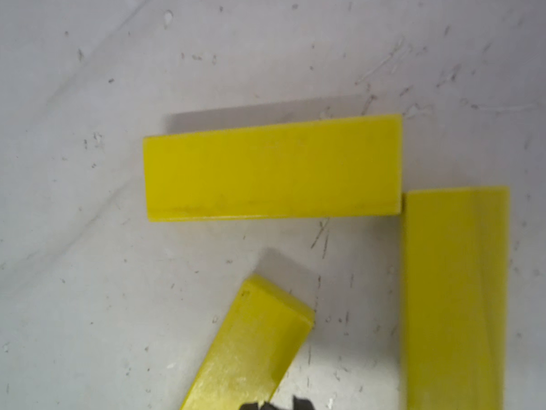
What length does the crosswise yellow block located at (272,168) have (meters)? roughly 0.089 meters
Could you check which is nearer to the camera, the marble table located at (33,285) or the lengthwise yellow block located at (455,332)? the lengthwise yellow block
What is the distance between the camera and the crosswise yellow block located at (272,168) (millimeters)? roughly 101 millimeters
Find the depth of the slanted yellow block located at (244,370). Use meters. roughly 0.115 meters
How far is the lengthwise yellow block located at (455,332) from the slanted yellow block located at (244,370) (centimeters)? roughly 7.3 centimeters
